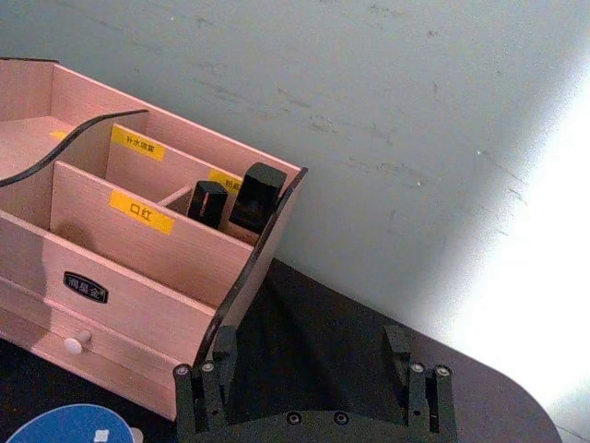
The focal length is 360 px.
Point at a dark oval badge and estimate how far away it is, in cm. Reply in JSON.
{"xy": [76, 281], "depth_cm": 21.9}
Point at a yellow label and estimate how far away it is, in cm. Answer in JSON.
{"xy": [122, 202], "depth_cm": 26.0}
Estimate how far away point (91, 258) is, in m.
0.211
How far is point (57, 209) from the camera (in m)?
0.276
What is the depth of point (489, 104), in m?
0.335
